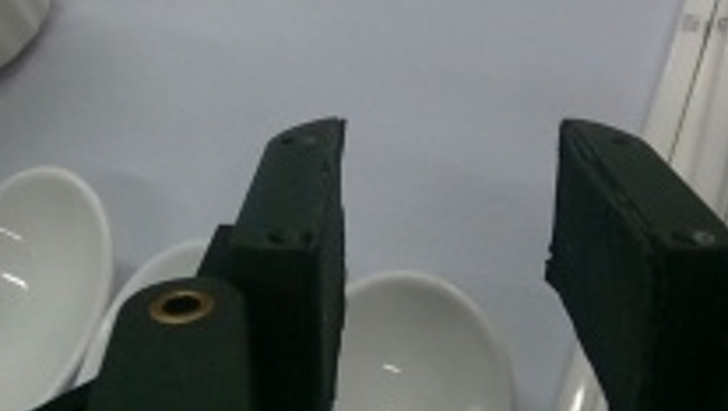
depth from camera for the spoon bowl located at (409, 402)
Maybe 14.4 centimetres.
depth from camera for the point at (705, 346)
Maybe 7.0 centimetres.
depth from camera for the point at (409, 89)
Maybe 19.6 centimetres.
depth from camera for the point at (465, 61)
Maybe 19.8 centimetres.
